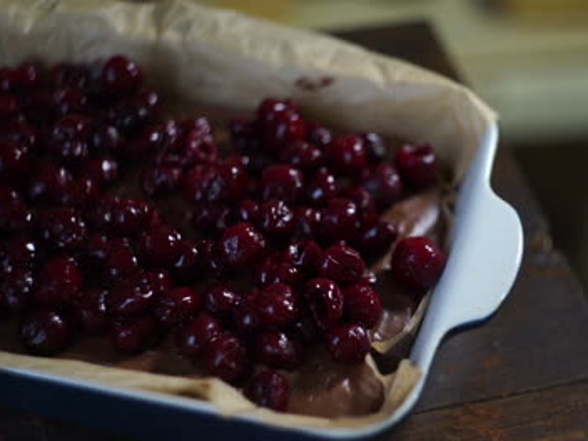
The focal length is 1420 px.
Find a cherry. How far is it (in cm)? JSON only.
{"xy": [418, 263], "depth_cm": 53.3}
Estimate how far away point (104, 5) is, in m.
0.617
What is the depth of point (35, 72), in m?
0.616
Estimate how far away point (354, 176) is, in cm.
59.0
